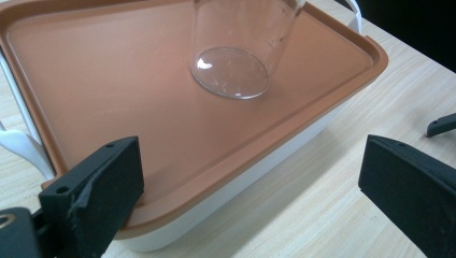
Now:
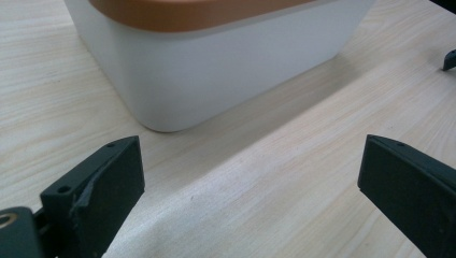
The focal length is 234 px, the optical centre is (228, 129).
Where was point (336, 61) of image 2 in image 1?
[321, 137]
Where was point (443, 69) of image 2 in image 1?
[427, 135]
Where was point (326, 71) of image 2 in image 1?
[311, 151]
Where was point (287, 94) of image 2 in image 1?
[271, 185]
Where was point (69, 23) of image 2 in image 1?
hidden
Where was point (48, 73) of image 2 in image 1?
[31, 184]
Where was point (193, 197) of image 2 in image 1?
out of view
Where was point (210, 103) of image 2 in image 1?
[190, 223]
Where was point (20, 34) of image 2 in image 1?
hidden
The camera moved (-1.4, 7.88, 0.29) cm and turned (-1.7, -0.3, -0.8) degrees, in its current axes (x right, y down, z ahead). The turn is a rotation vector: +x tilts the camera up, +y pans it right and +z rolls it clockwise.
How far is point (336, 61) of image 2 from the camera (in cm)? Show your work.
In image 1: (321, 137)
Lens distortion: small
Without the rotation = (321, 137) rotated by (1.7, 0.3, 0.8) degrees = (322, 131)
Disparity in y = 131 − 61 = 70 px
Pixels from centre = 131 − 129 = 2 px
Depth = (focal length × move down − pixels from centre × move ahead) ÷ disparity = (234 × 7.88 − 2 × 0.29) ÷ 70 = (1843.92 − 0.58) ÷ 70 = 1843.34 ÷ 70 = 26.3 cm
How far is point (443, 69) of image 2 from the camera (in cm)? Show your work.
In image 1: (427, 135)
Lens distortion: small
Without the rotation = (427, 135) rotated by (1.7, 0.3, 0.8) degrees = (429, 131)
Disparity in y = 131 − 69 = 62 px
Pixels from centre = 131 − 129 = 2 px
Depth = (focal length × move down − pixels from centre × move ahead) ÷ disparity = (234 × 7.88 − 2 × 0.29) ÷ 62 = (1843.92 − 0.58) ÷ 62 = 1843.34 ÷ 62 = 29.7 cm
